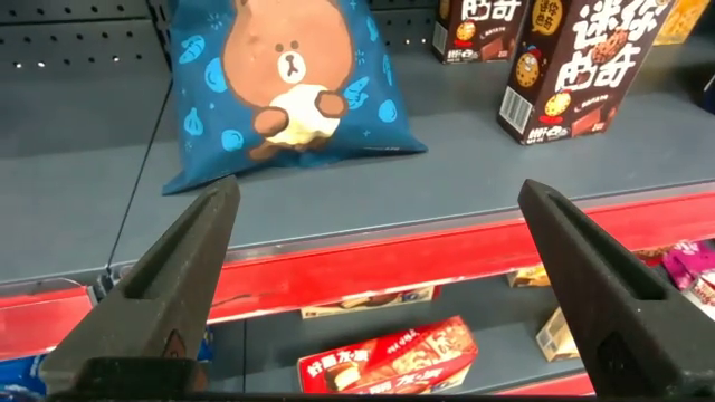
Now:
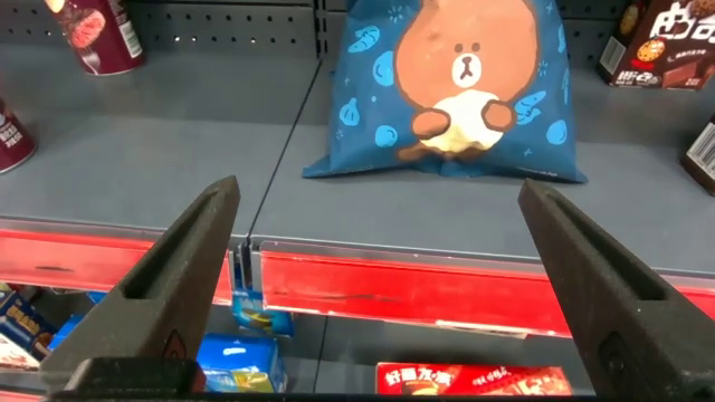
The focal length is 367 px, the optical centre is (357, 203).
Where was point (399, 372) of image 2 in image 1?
[320, 362]
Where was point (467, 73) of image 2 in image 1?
[293, 69]
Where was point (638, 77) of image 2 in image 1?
[463, 54]
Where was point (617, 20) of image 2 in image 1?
[434, 7]
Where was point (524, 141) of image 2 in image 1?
[360, 123]
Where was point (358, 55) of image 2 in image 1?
[188, 65]
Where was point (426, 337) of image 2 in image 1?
[343, 323]
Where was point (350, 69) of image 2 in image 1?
[184, 80]
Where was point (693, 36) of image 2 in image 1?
[493, 16]
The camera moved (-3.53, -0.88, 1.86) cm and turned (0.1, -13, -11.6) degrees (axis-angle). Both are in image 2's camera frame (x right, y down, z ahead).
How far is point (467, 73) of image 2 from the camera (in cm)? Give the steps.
Match in image 1: (293, 69)
Lens distortion: small
Without the rotation = (293, 69) rotated by (-0.1, 13, 11.6) degrees = (404, 69)
Disparity in x = 404 - 467 = -63 px
Pixels from centre = 404 - 357 = 47 px
Depth = (focal length * move right - pixels from centre * move ahead) / disparity = (367 * (-3.53) - 47 * 1.86) / (-63) = (-1295.51 - 87.42) / (-63) = -1382.93 / (-63) = 22.0 cm
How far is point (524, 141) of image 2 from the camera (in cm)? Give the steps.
Match in image 1: (360, 123)
Lens distortion: small
Without the rotation = (360, 123) rotated by (-0.1, 13, 11.6) degrees = (461, 132)
Disparity in x = 461 - 524 = -63 px
Pixels from centre = 461 - 357 = 104 px
Depth = (focal length * move right - pixels from centre * move ahead) / disparity = (367 * (-3.53) - 104 * 1.86) / (-63) = (-1295.51 - 193.44) / (-63) = -1488.95 / (-63) = 23.6 cm
